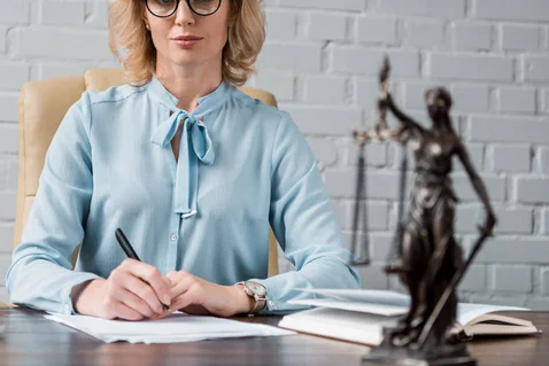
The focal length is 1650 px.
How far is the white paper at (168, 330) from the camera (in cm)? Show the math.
Edges: (44, 316), (294, 333)
Actual size ≈ 30.5 cm
Size in the image = √((294 - 44)² + (333 - 316)²) = 251 px
Depth = focal length × actual size / size in the image = 1650 × 30.5 / 251 = 200.5 cm
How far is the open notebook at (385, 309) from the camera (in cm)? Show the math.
Edges: (277, 324), (532, 324)
Actual size ≈ 31.0 cm
Size in the image = 532 - 277 = 255 px
Depth = focal length × actual size / size in the image = 1650 × 31.0 / 255 = 200.6 cm
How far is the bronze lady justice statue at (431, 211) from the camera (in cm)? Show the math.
Edges: (387, 58), (403, 365)
Actual size ≈ 31.6 cm
Size in the image = √((403 - 387)² + (365 - 58)²) = 307 px
Depth = focal length × actual size / size in the image = 1650 × 31.6 / 307 = 169.8 cm
